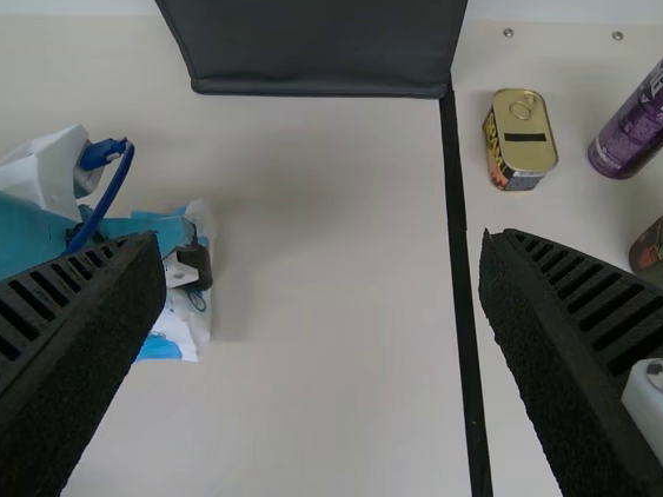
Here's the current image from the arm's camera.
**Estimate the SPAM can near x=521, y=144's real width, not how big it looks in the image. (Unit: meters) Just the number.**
0.065

